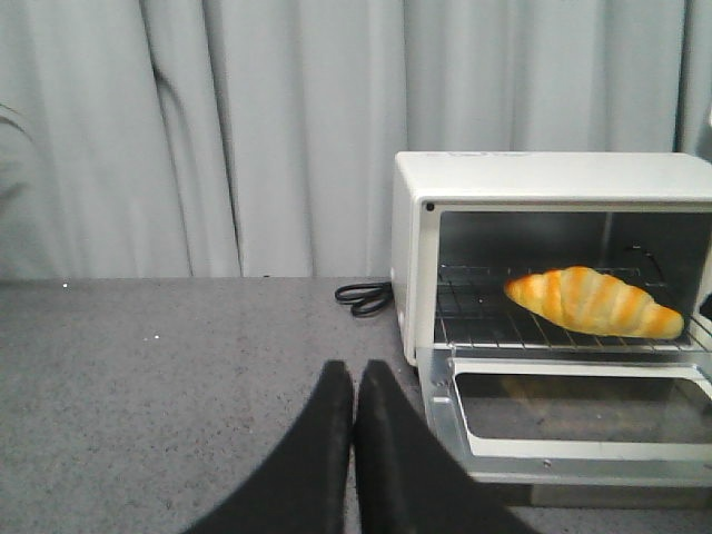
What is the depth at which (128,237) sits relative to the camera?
30.59 inches

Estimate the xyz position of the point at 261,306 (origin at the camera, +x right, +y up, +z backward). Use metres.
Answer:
(-0.123, -0.080, -0.712)

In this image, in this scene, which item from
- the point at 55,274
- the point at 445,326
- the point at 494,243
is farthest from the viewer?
the point at 55,274

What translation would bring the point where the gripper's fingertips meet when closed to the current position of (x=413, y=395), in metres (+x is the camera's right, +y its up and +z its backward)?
(0.056, -0.114, -0.419)

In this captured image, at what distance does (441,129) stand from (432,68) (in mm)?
83

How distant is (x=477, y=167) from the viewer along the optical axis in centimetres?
57.5

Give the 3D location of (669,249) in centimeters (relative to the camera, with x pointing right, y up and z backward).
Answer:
(33.3, -0.5, -59.0)

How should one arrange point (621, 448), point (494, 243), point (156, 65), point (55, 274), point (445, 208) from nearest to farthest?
point (621, 448) → point (445, 208) → point (494, 243) → point (156, 65) → point (55, 274)

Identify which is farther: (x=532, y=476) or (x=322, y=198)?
(x=322, y=198)

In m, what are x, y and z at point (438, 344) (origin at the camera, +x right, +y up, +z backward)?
(0.082, -0.099, -0.545)

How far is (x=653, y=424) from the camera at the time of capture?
49.8 cm

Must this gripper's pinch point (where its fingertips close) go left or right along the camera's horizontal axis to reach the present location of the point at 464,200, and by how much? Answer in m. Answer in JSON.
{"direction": "right", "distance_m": 0.095}

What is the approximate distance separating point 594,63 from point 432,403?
51.1 centimetres

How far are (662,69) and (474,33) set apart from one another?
0.263m

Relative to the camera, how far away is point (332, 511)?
63 mm

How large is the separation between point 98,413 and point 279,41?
47.4 centimetres

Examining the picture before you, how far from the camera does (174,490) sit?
1.393 ft

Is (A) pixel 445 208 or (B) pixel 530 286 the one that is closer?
(A) pixel 445 208

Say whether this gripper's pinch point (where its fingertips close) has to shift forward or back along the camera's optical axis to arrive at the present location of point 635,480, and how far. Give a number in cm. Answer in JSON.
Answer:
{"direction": "forward", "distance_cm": 27.5}

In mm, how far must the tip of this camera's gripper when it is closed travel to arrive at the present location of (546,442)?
364

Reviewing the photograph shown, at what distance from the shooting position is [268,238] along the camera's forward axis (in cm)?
78.3

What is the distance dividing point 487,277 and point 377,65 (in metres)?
0.306

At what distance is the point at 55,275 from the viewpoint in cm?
79.3

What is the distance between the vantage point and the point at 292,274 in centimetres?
80.4

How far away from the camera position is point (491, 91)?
75.2cm

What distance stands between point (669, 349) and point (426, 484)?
1.801ft
